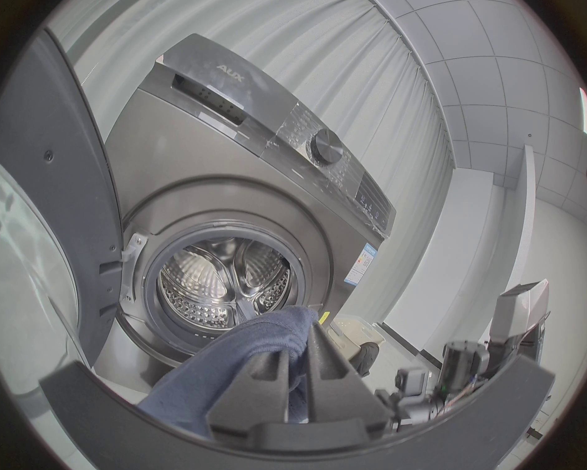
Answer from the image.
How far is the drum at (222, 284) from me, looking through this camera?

Roughly 0.572 m

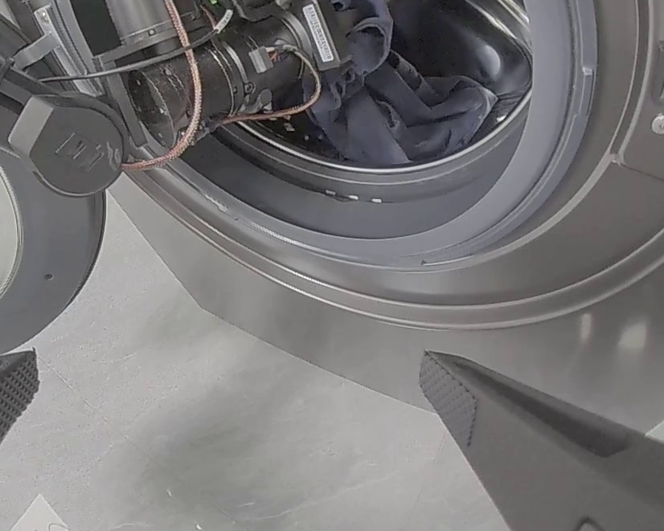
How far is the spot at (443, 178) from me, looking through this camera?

Roughly 0.296 m

